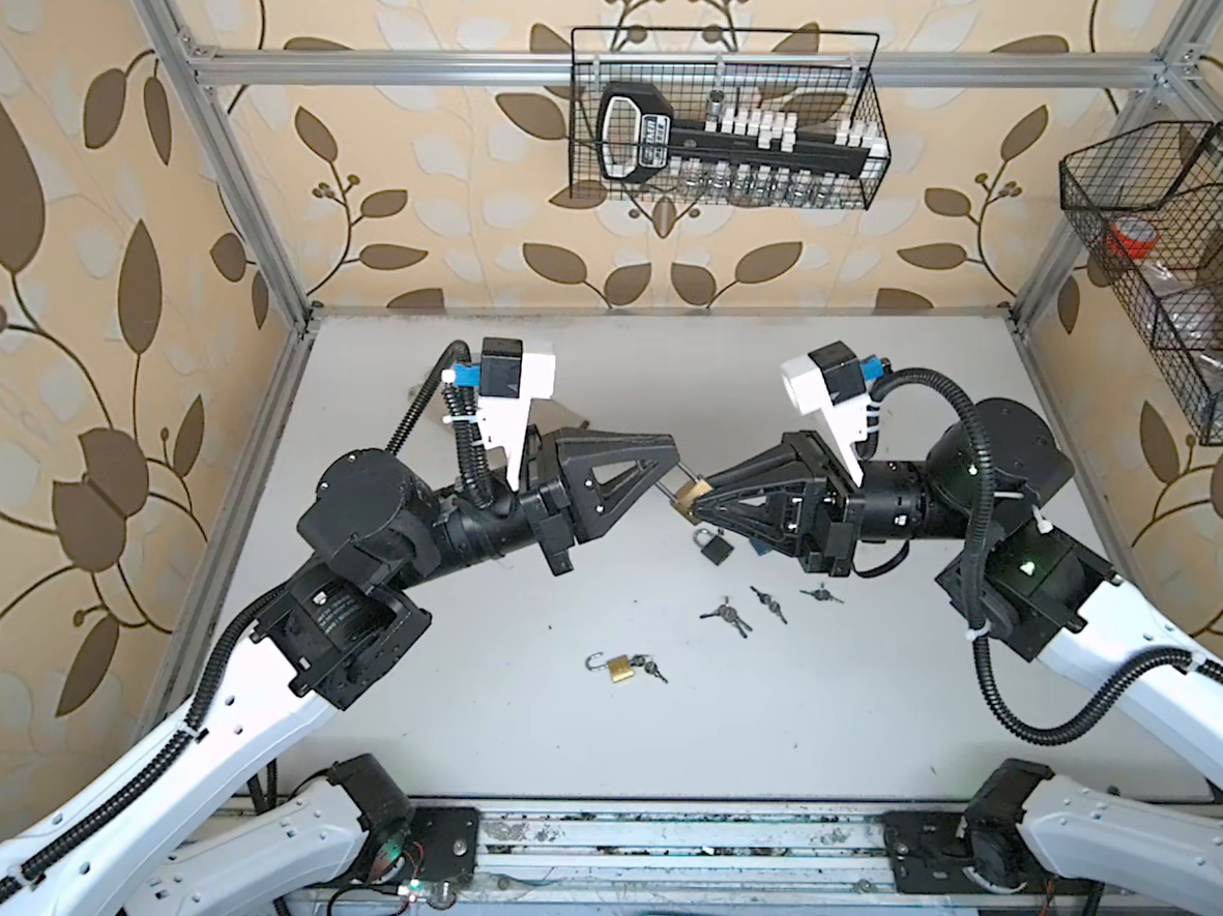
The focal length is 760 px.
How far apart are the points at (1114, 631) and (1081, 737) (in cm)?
6.7
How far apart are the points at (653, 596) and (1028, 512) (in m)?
0.53
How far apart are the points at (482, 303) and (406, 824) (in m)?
0.78
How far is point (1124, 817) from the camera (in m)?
0.57
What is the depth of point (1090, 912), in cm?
70.9
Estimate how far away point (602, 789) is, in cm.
79.6
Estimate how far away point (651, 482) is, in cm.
51.2
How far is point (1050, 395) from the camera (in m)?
1.18
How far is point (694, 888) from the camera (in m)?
0.74
